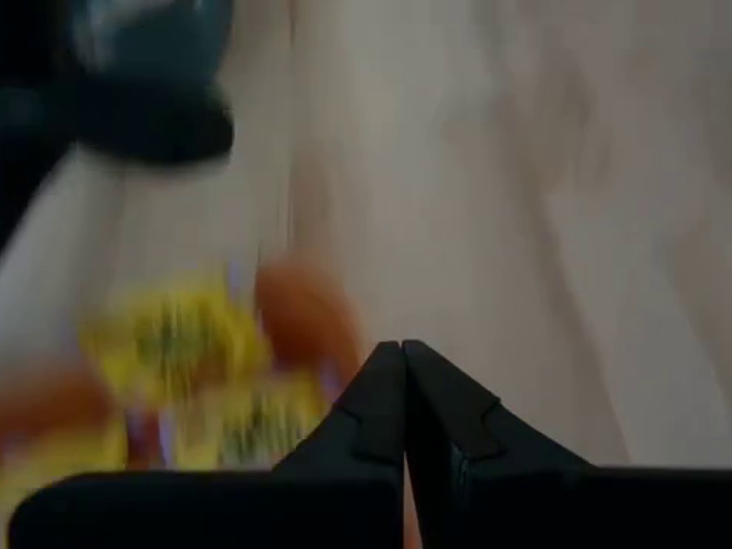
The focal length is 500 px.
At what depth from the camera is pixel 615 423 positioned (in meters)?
0.212

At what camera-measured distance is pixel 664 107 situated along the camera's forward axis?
28.6cm

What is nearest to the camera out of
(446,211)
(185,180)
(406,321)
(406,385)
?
(406,385)

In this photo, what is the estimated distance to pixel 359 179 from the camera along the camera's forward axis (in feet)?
0.947

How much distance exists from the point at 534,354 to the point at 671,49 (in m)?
0.218

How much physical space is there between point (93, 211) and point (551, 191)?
0.273 meters

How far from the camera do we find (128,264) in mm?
281

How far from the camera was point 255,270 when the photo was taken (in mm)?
266

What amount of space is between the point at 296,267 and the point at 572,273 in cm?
14.0

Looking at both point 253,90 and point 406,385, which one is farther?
point 253,90

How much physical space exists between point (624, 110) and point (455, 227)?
0.125 m

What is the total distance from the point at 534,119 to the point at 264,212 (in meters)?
0.167

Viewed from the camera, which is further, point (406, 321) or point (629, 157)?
point (629, 157)

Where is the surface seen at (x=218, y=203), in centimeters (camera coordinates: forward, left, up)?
(29.3, 8.8, 4.2)

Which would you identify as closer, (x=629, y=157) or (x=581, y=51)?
(x=629, y=157)

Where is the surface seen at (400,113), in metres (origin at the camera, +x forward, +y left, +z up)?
(0.308, -0.021, 0.100)

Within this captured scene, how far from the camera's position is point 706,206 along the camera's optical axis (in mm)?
254

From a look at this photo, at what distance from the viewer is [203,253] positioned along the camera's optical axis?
0.911ft

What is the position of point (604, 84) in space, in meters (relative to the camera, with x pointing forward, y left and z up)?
(0.299, -0.142, 0.113)

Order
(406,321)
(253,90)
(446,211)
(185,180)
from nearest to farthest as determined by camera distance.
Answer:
(406,321), (446,211), (185,180), (253,90)

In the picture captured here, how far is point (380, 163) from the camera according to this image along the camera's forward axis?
0.291 metres

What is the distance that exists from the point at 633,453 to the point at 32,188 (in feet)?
0.893

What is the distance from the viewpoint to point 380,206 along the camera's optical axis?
27.8 centimetres
